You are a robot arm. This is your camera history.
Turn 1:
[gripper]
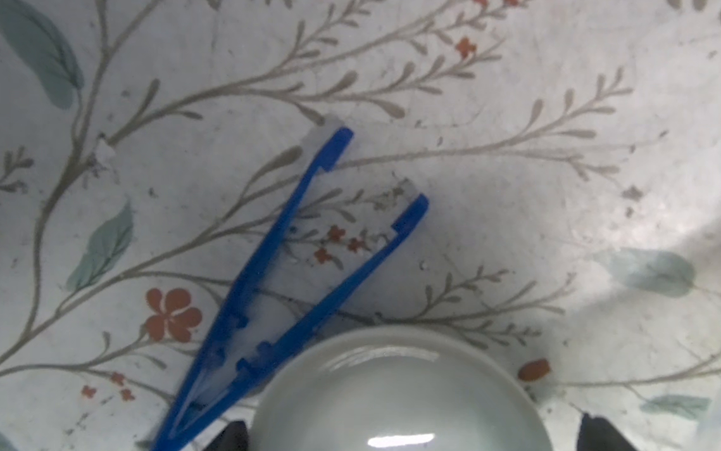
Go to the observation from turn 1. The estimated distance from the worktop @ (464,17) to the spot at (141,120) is 2.9 in.
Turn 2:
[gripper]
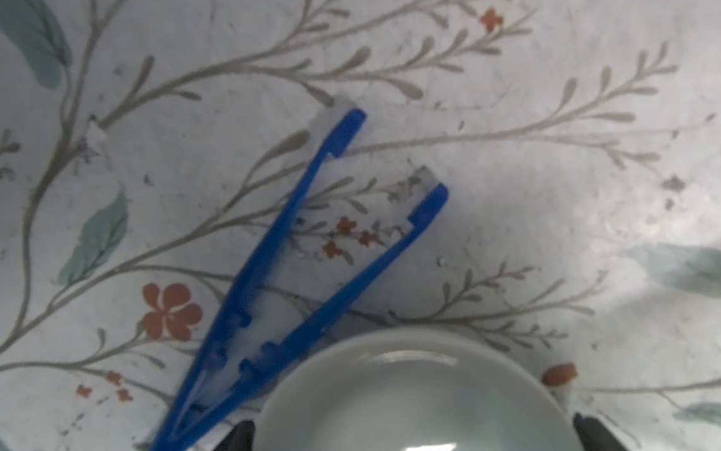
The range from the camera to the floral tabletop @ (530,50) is 3.0 in.
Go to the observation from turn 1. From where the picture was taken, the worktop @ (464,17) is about 3.3 in away.
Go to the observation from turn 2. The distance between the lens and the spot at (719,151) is 3.0 in.
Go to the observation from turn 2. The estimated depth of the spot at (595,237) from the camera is 3.3 in.
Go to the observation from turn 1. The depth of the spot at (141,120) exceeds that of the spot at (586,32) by 0.8 in.
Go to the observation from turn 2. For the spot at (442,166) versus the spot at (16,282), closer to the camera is the spot at (442,166).
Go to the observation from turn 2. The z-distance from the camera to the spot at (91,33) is 3.6 in.
